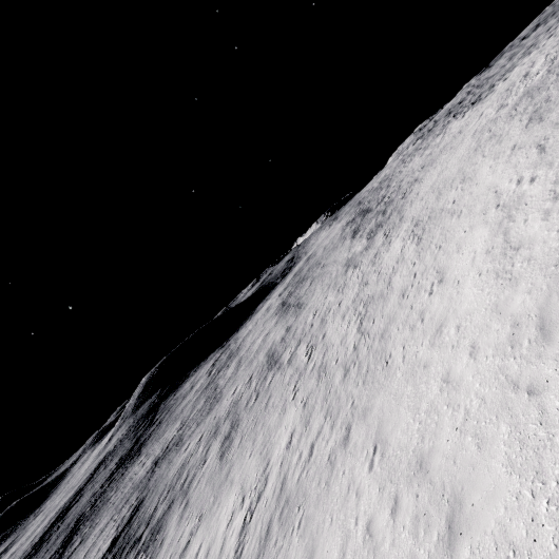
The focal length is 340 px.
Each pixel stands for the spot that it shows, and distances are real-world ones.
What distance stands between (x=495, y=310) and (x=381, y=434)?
4981mm

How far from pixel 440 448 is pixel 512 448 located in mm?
1989

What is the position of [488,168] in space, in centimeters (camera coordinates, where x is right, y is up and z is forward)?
(985, 523, 1609)

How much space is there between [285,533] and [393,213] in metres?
25.8

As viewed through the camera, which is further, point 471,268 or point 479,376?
point 471,268

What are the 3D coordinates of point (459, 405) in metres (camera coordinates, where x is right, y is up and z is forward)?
(4.25, -2.99, 8.08)

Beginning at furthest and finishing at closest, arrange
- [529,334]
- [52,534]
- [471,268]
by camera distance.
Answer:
[52,534]
[471,268]
[529,334]

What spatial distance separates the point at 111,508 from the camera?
41845 millimetres

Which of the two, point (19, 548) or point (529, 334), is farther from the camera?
point (19, 548)

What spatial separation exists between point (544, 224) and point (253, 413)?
22.6 m

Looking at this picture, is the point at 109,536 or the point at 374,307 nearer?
the point at 374,307

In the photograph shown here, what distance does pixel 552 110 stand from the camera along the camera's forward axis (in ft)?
44.2

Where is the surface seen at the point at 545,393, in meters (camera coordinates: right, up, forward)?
(4.75, -2.05, 6.13)

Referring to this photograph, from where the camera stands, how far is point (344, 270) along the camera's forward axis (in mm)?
31937

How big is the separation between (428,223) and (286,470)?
1503 cm

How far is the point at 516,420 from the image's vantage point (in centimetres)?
640

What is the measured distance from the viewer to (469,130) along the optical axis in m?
27.4

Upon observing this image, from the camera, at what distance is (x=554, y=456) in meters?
5.39

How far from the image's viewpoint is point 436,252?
15359mm

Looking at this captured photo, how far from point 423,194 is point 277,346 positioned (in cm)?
1897

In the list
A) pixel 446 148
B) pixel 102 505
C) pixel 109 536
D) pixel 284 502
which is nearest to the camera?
pixel 284 502

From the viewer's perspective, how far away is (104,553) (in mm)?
32947

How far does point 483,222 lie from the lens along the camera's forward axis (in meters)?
12.8
